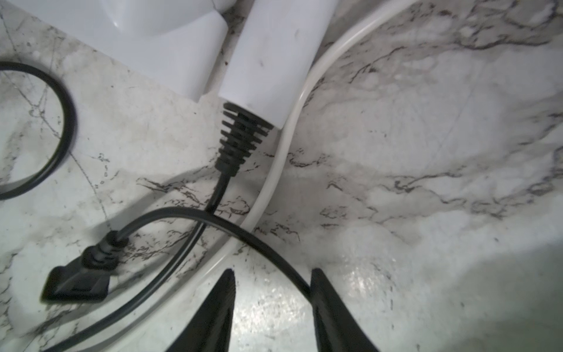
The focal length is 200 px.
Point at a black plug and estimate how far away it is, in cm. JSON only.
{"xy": [77, 282], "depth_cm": 10.3}
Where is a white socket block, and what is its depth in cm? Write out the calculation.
Pixel: (282, 34)
Endpoints: (240, 35), (311, 65)
Apparent span = √((311 - 240)² + (65 - 35)²) = 77 px
True span ≈ 3.0 cm
Distance = focal length · true span / apparent span = 200 · 3.0 / 77 = 7.8 cm
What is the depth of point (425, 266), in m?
0.098
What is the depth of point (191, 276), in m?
0.117
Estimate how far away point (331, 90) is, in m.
0.101
